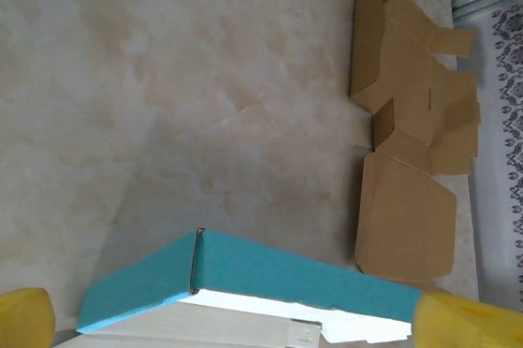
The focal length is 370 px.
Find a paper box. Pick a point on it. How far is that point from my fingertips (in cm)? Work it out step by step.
Where the fingertips would meet: pixel (232, 309), depth ≈ 9.4 cm
Paper box: pixel (211, 269), depth ≈ 15.3 cm
Ahead = object depth − fingertip depth = 15.3 − 9.4 = 5.9 cm
Right of the fingertips ≈ -0.8 cm
Down from the fingertips ≈ 0.5 cm
Total distance = √(ahead² + right² + down²) = √(5.9² + (-0.8)² + 0.5²) = 6.0 cm
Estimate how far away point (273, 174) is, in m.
0.354
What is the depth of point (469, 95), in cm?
59.7
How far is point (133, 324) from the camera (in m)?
0.259
